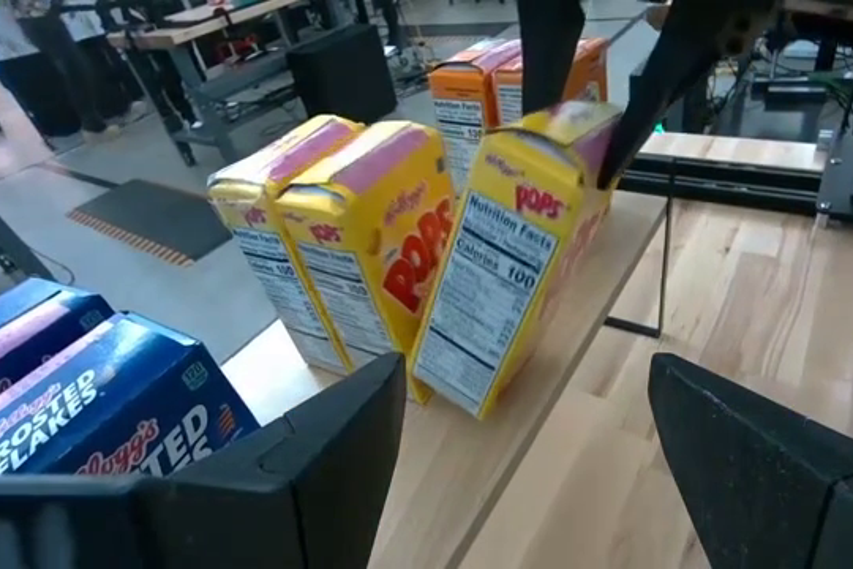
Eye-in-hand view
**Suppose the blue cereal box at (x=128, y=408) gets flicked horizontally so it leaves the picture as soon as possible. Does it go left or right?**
Left

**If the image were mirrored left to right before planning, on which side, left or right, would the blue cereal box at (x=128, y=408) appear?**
Right

